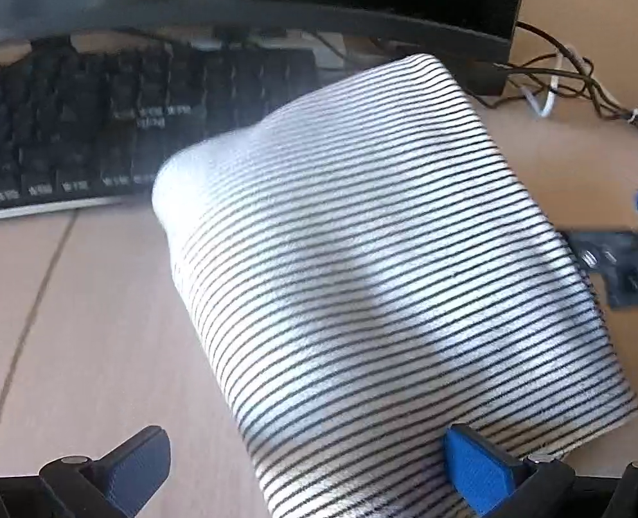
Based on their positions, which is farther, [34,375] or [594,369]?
[34,375]

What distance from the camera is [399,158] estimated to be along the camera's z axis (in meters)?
0.19

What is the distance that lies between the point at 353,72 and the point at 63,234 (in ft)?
0.94

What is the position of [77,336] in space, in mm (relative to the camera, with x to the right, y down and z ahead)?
(-116, 35, 209)

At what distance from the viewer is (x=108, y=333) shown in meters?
0.21

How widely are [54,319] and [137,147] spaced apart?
0.12 meters

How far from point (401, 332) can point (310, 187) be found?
6.5 centimetres

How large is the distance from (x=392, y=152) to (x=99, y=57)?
0.24m

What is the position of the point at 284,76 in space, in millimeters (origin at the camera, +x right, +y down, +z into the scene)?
(-23, -127, 317)

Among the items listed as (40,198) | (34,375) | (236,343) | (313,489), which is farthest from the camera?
(40,198)

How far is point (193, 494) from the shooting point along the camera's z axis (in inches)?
6.50

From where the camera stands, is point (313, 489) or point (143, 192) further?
point (143, 192)

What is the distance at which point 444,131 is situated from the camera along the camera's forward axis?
0.20 m

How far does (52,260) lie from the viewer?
24.2 centimetres

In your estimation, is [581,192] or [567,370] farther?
[581,192]

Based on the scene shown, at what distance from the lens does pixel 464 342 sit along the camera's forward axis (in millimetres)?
156

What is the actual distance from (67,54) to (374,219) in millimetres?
279

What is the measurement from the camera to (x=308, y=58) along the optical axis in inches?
13.42

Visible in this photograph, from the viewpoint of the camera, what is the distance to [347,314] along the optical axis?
0.512 feet

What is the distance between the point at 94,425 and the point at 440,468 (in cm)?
14.1

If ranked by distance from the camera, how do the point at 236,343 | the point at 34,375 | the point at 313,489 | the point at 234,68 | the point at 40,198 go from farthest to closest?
the point at 234,68 → the point at 40,198 → the point at 34,375 → the point at 236,343 → the point at 313,489

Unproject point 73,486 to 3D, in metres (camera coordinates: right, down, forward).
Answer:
(-0.046, 0.042, 0.075)

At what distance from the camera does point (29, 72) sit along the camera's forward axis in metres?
0.29
